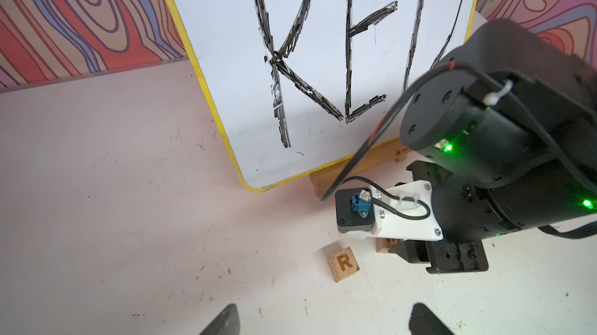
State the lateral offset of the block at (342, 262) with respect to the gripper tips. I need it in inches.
0.9 in right
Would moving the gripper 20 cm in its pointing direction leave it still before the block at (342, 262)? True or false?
false
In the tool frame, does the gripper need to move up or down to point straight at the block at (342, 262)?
down
